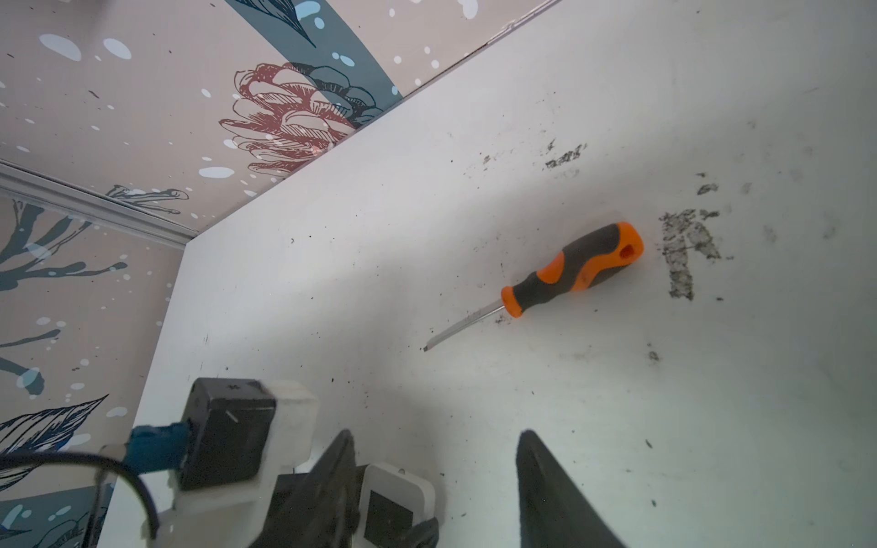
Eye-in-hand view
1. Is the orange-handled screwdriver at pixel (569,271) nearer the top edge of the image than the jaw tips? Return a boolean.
True.
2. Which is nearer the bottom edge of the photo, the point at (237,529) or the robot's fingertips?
The point at (237,529).
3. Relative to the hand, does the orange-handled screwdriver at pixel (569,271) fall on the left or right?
Right.
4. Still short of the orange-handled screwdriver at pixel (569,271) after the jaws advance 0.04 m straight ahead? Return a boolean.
True
